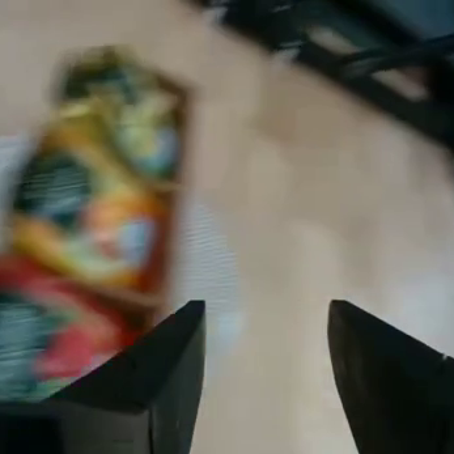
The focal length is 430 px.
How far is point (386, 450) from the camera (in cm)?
7.0
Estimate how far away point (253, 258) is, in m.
0.318
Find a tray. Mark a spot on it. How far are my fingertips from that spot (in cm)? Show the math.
Where the fingertips would meet: pixel (260, 314), depth ≈ 11.0 cm
Tray: pixel (179, 118), depth ≈ 28.5 cm
Forward = object depth - fingertip depth = 28.5 - 11.0 = 17.5 cm
Right of the fingertips ≈ -3.8 cm
Down from the fingertips ≈ -10.1 cm
Straight-line distance = sqrt(forward^2 + right^2 + down^2) = sqrt(17.5^2 + (-3.8)^2 + (-10.1)^2) = 20.6 cm
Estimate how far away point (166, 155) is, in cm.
25.4
